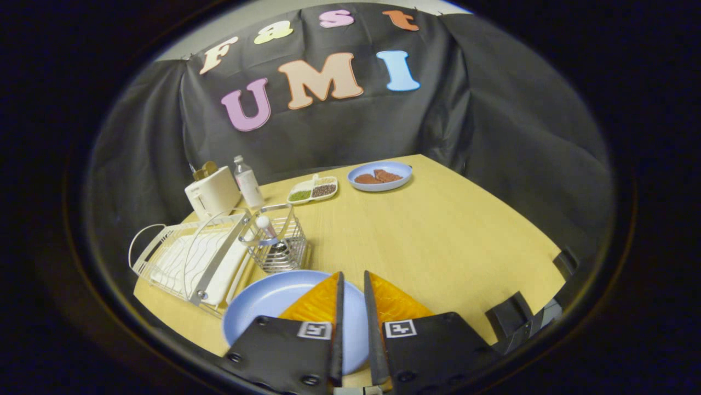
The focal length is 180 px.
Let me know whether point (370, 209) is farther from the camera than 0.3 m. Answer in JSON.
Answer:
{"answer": true}
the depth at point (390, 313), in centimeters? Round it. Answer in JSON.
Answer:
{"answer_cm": 8}
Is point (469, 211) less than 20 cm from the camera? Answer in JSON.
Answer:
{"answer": false}
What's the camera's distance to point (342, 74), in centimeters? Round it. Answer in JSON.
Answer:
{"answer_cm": 62}
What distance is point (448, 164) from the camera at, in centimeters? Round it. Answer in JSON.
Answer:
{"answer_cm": 80}
